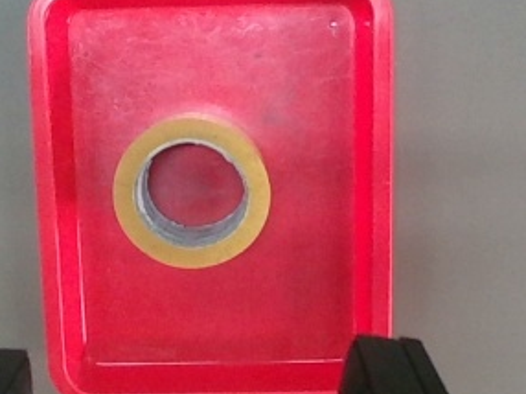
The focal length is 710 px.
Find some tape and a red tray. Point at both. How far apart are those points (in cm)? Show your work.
Tape: at (168, 242), depth: about 52.3 cm
Red tray: at (214, 107), depth: about 55.6 cm
Difference in the image plane: about 10.5 cm
Depth difference = 55.6 - 52.3 = 3.3 cm
Distance = sqrt(difference in the image plane^2 + depth difference^2) = sqrt(10.5^2 + 3.3^2) = 11.0 cm
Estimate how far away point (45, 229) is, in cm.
54.2
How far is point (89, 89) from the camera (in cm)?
55.5
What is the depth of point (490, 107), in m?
0.552
